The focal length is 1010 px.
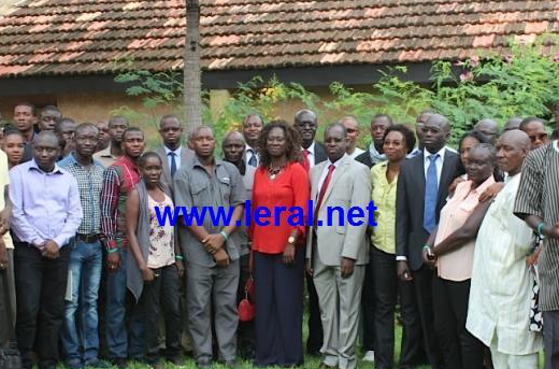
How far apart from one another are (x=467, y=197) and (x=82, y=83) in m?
9.10

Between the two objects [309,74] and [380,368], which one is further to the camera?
[309,74]

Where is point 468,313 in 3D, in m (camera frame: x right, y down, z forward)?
(1.48, 1.01, 7.92)

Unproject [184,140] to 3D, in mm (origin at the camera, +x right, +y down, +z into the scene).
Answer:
(-1206, -558, 12803)

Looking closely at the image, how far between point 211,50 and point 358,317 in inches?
300

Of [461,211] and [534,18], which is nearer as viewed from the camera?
[461,211]

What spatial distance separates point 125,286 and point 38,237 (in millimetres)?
1032

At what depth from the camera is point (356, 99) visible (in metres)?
12.9

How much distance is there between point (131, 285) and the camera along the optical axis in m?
9.04

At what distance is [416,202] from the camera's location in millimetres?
8672

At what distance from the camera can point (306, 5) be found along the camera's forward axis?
16.9 metres

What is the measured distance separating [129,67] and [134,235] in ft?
22.5

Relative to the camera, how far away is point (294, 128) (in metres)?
9.44

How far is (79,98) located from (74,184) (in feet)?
25.3

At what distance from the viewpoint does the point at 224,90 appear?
1540 cm

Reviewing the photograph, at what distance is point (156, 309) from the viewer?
365 inches

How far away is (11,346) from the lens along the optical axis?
27.5ft

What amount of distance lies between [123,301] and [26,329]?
37.2 inches

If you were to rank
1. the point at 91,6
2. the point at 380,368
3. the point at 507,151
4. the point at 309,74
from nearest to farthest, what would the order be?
1. the point at 507,151
2. the point at 380,368
3. the point at 309,74
4. the point at 91,6

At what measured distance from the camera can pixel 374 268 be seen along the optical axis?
9166mm

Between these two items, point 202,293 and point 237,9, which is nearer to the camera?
point 202,293

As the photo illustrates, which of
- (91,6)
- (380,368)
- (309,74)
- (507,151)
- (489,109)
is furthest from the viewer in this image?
(91,6)

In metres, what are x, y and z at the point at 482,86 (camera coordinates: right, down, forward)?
(2.58, -1.24, 12.94)
